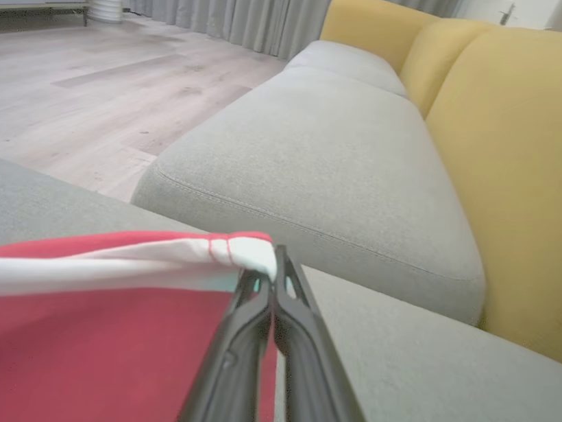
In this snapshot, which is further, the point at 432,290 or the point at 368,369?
the point at 432,290

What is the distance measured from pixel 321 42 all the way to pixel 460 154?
5.359ft

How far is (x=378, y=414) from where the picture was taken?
220 millimetres

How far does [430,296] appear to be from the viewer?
0.466 metres

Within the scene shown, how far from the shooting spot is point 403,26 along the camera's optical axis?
2.313 m

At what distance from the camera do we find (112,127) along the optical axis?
1297mm

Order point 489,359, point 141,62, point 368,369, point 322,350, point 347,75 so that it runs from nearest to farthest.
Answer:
point 322,350
point 368,369
point 489,359
point 347,75
point 141,62

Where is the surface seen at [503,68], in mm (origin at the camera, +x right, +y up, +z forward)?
(534, 342, 832)

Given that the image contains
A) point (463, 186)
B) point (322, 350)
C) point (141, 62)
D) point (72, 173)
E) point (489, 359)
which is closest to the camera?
point (322, 350)

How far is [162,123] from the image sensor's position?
1.443 m

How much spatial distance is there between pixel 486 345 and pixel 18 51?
2.357 metres

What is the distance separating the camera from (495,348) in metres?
0.329

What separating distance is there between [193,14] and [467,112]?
10.700ft

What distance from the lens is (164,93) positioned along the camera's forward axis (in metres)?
1.755

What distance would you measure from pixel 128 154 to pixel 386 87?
3.409 ft

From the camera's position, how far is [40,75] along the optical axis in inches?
61.22

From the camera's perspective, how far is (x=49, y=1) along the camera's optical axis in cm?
214.8

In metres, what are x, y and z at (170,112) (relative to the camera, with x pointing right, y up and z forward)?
(-0.507, 0.449, 1.560)

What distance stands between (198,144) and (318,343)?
530 millimetres

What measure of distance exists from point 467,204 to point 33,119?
4.660 ft

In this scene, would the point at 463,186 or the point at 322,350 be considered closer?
the point at 322,350

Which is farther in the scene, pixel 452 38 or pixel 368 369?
pixel 452 38

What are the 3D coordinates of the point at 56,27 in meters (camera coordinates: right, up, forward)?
(-1.579, 1.294, 2.342)
